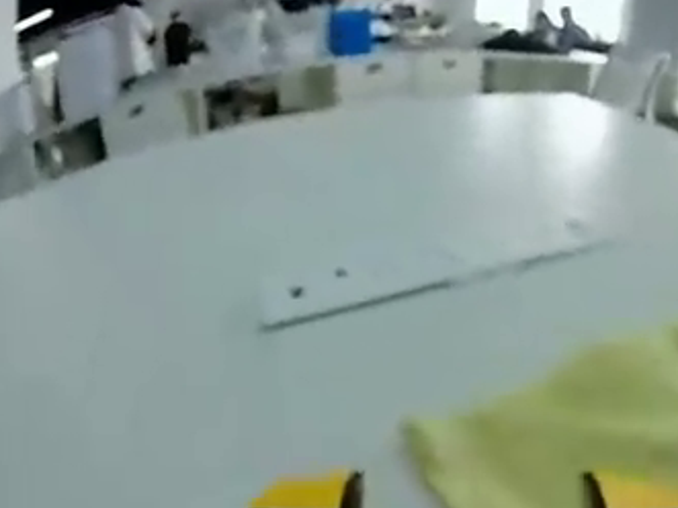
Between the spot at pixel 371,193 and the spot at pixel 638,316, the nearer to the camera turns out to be the spot at pixel 638,316.
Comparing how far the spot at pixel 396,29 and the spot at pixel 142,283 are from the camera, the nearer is the spot at pixel 142,283.
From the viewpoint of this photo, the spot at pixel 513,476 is fifteen centimetres away.
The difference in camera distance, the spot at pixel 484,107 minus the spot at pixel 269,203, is thirty-one centimetres.
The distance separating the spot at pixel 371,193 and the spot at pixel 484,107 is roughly forty-five centimetres.
